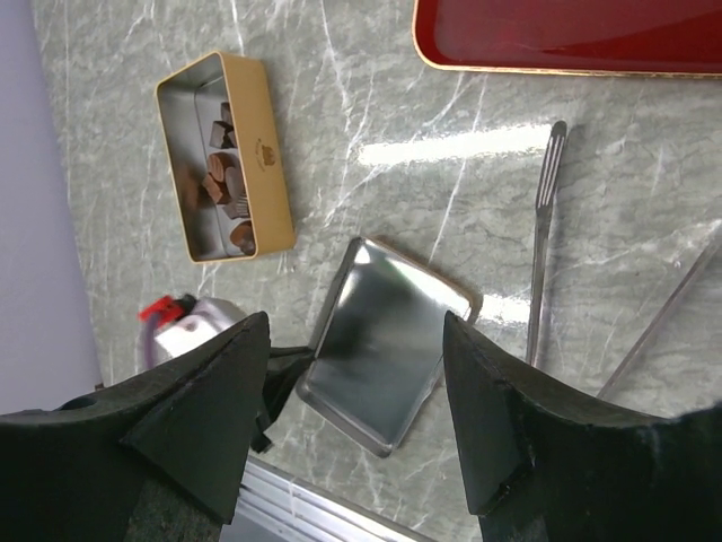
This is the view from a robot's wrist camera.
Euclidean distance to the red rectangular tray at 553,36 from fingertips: 246 millimeters
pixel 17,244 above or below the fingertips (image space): above
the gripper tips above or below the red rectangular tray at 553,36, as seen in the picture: below
